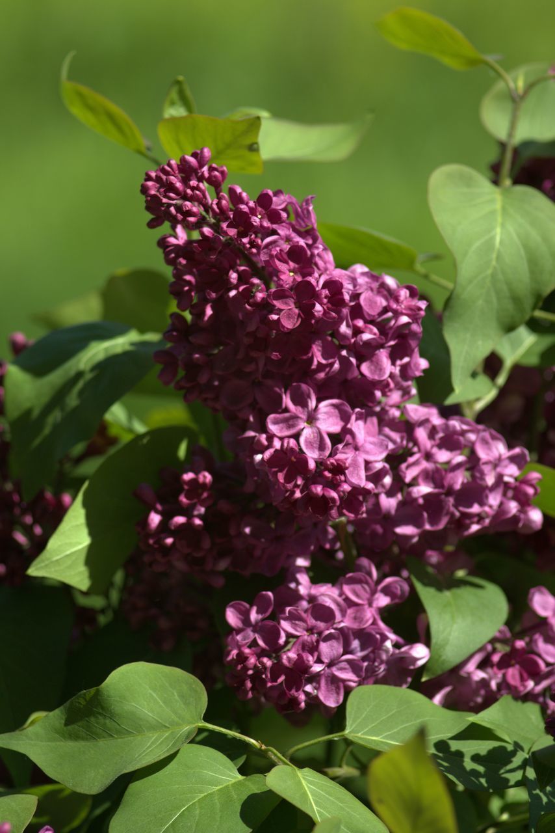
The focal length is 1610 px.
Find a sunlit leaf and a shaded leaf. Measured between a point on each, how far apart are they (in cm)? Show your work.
Sunlit leaf: pixel (214, 137), depth ≈ 38.7 cm
Shaded leaf: pixel (68, 392), depth ≈ 41.2 cm
Offset across the image ≈ 7.2 cm
Depth offset = 41.2 - 38.7 = 2.5 cm
Total distance = √(offset across the image² + depth offset²) = √(7.2² + 2.5²) = 7.6 cm
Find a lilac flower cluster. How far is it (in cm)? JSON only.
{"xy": [305, 444], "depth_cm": 34.4}
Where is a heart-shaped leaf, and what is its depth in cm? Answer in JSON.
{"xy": [107, 513], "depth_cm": 38.7}
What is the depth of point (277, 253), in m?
0.34
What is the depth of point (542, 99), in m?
0.48
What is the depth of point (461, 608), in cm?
37.3
